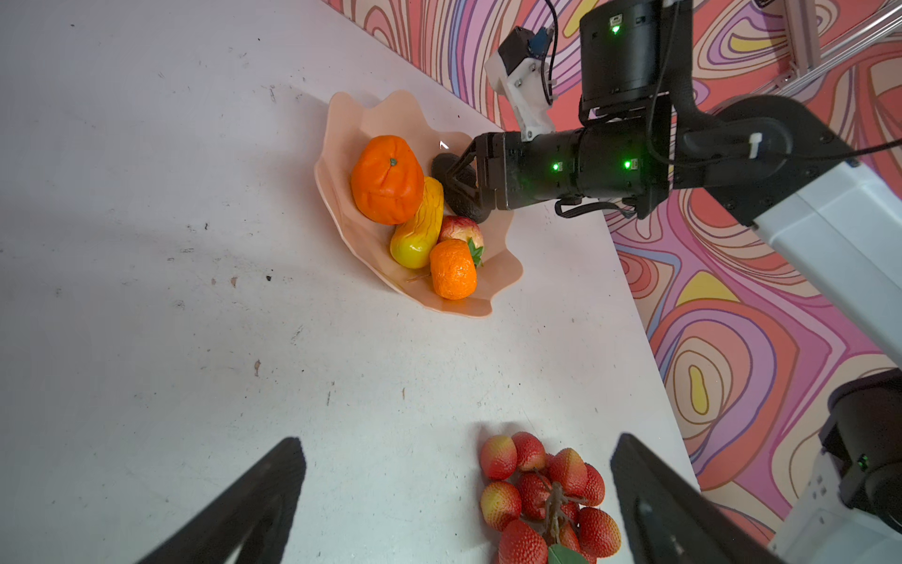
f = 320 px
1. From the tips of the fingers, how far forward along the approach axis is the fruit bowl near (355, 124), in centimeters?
About 29.3cm.
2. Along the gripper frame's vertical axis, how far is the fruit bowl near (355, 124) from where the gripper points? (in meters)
Up by 0.074m.
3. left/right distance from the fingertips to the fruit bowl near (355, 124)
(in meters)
Left by 0.095m.
